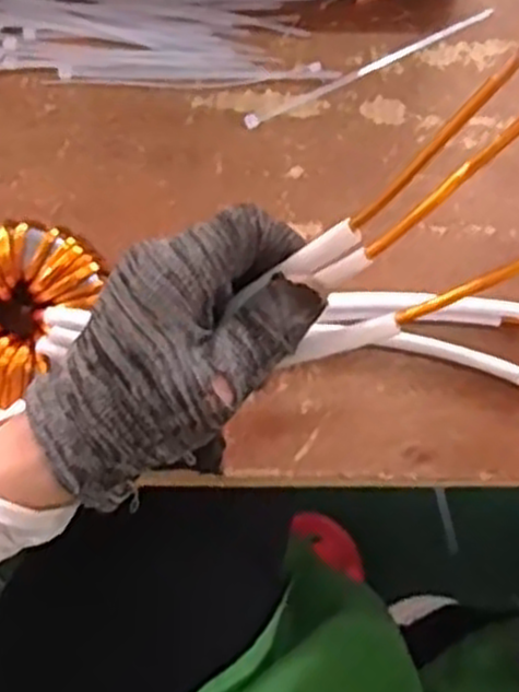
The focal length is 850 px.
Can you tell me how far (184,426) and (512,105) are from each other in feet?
0.826

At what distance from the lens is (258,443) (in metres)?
0.410

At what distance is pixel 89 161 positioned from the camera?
43.4cm

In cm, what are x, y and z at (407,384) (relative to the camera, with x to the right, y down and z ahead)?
(7.0, 1.7, 41.2)

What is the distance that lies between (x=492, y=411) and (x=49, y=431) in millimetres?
205

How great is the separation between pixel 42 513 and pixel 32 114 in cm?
21.1

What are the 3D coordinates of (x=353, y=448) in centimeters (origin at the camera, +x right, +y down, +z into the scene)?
(4.4, 4.6, 40.8)

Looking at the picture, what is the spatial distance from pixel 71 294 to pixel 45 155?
10.1cm

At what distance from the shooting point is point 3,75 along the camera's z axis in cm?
43.7

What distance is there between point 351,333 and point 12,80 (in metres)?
0.239

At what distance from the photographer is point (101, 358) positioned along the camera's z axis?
0.318m

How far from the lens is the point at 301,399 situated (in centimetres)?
41.2

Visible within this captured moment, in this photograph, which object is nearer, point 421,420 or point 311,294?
point 311,294

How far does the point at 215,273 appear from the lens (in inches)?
12.38

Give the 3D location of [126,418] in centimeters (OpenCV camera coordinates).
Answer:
(-4.8, 2.4, 31.6)

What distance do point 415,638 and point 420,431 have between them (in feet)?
1.528

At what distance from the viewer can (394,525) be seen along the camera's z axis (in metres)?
1.185

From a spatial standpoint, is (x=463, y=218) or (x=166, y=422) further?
(x=463, y=218)

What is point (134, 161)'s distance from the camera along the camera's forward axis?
433mm

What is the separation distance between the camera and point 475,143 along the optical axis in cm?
42.7

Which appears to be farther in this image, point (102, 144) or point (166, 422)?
point (102, 144)
